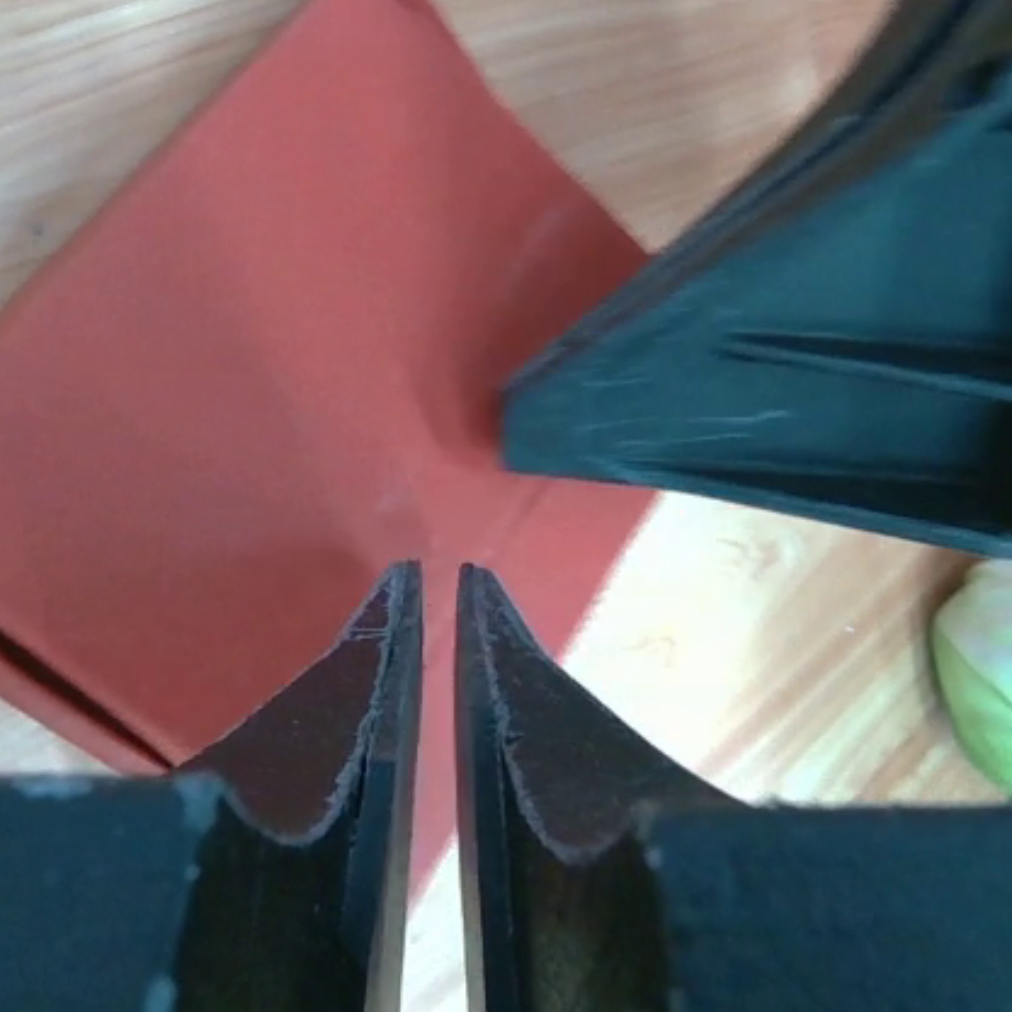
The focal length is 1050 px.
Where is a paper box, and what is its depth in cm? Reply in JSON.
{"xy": [226, 406], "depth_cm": 15.2}
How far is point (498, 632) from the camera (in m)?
0.115
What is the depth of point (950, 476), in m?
0.156
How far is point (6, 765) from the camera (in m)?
0.175
